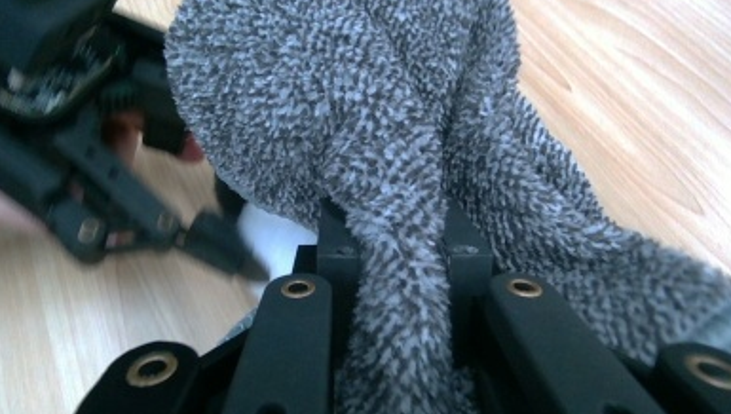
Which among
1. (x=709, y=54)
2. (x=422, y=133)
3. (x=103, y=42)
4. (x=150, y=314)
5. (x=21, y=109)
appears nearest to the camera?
(x=422, y=133)

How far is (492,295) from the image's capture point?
0.233 feet

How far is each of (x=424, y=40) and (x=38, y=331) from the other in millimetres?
246

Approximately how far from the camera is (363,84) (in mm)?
89

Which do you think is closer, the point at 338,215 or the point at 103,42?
the point at 338,215

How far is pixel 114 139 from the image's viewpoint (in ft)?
0.569

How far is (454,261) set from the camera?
7.5 cm

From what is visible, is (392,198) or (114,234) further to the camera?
(114,234)

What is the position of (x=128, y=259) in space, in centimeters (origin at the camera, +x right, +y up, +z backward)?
(-13.4, -3.0, -22.9)

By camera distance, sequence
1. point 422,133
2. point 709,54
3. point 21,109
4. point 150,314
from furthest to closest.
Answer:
1. point 709,54
2. point 150,314
3. point 21,109
4. point 422,133

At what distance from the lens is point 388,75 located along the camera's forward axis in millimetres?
89

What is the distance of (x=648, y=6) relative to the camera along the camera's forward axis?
0.920 ft

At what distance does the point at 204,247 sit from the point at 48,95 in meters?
0.072

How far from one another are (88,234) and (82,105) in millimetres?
50

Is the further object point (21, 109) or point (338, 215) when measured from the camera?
point (21, 109)

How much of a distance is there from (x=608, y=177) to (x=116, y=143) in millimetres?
251

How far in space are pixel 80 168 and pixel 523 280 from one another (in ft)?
0.453

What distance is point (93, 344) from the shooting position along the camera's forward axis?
211mm

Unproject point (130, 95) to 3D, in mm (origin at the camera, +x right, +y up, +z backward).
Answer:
(-92, 43, -157)

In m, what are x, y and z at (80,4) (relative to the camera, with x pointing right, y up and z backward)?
(-0.090, 0.064, -0.126)

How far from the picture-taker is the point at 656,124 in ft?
0.804

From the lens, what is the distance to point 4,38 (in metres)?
0.113

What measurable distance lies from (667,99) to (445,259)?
0.252 m
